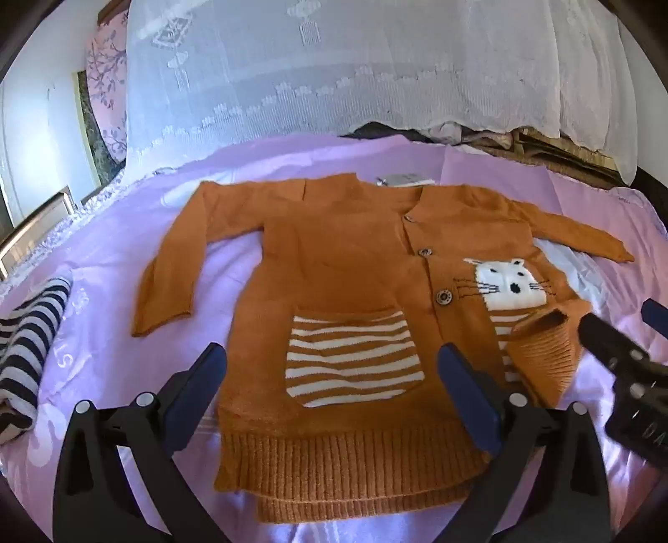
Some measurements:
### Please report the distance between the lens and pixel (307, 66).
Seen from the camera, pixel (307, 66) lies at a depth of 53.3 cm.

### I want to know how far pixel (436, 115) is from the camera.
Pixel (436, 115) lies at roughly 54.6 cm from the camera.

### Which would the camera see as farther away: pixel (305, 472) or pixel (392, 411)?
Of the two, pixel (305, 472) and pixel (392, 411), the farther is pixel (392, 411).

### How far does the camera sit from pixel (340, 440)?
The image puts pixel (340, 440) at a depth of 11.2 cm.

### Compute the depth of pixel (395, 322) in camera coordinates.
The distance between the camera and pixel (395, 322) comes out to 17.0 cm.

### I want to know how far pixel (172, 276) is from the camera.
The range from the camera to pixel (172, 276) is 19.7 cm.

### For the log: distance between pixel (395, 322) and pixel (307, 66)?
Between pixel (395, 322) and pixel (307, 66), the distance is 71.4 cm.

